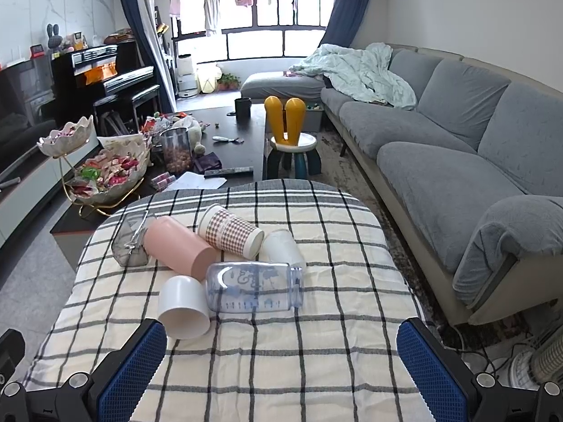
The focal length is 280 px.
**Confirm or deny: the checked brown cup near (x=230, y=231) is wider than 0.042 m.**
yes

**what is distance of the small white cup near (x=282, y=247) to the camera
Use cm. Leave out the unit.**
41.5

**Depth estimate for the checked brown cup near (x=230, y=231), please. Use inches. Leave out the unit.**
16.9

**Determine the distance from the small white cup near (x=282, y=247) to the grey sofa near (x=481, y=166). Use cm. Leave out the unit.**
109.0

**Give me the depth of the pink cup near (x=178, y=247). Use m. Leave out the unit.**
0.397

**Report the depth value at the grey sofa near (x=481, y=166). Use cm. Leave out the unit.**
96.4

